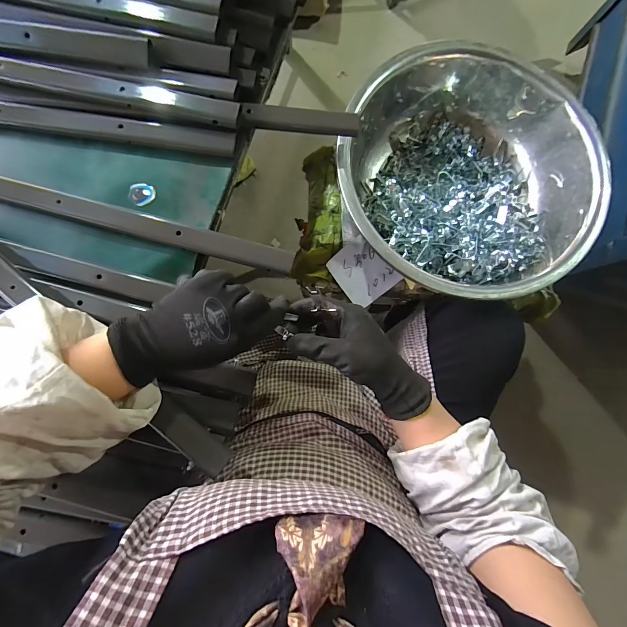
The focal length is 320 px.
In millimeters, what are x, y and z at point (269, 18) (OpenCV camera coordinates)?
(-57, -382, 412)

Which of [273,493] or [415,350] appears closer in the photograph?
[273,493]

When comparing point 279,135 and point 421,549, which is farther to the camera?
point 279,135

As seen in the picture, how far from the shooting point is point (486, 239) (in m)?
0.451

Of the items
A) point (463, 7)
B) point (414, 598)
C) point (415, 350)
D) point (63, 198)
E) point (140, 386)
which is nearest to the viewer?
point (414, 598)

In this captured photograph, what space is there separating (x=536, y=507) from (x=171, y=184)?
0.534 m

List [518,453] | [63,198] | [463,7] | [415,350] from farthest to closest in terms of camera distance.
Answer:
[463,7] → [518,453] → [415,350] → [63,198]

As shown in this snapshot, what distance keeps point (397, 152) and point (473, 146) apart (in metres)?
0.132

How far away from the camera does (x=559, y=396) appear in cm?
113.7

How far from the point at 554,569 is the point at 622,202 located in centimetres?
89.8

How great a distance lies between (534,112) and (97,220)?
655 millimetres

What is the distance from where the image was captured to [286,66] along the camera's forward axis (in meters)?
1.162

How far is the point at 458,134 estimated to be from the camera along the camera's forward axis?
542mm

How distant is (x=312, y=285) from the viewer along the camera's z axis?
1.789 ft

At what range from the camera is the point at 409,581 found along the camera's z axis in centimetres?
19.1

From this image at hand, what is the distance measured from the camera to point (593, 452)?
1144 mm

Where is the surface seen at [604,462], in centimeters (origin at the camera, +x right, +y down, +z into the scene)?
(104.3, 53.4, 115.0)

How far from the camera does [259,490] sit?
0.236 metres

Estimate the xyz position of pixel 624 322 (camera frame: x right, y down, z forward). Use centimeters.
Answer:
(126.7, 3.7, 131.4)

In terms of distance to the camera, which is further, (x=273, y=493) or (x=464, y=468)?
(x=464, y=468)

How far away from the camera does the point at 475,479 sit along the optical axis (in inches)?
11.73

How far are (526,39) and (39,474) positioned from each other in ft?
6.587

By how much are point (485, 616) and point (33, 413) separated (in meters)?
0.315
